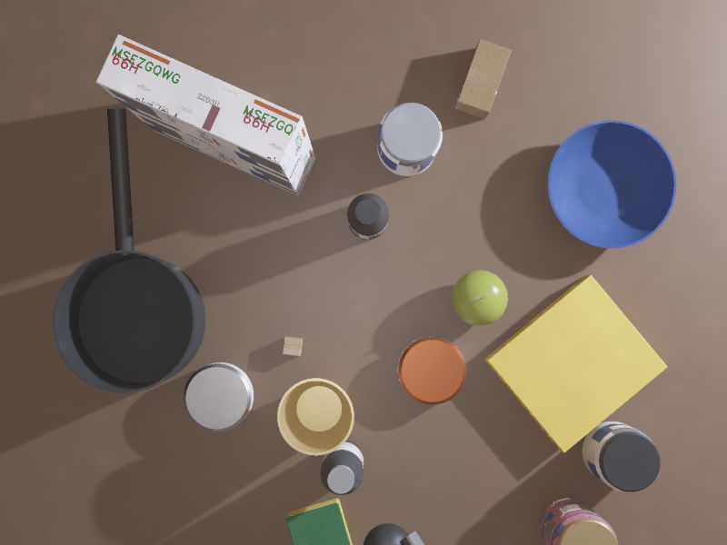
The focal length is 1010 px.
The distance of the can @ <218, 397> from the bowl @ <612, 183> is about 0.57 m.
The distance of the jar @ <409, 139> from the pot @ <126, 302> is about 0.42 m.
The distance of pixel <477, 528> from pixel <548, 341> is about 0.25 m.
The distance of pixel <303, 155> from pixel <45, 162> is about 0.36 m.
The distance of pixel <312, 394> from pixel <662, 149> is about 0.54 m.
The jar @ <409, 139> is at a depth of 1.19 m.
